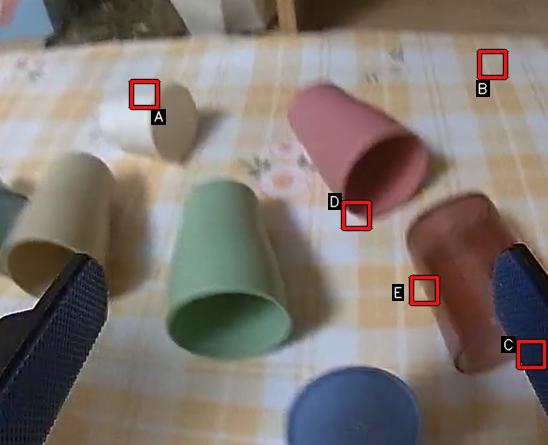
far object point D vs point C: Point D.
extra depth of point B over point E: 144 mm.
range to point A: 411 mm.
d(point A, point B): 341 mm.
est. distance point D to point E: 74 mm.
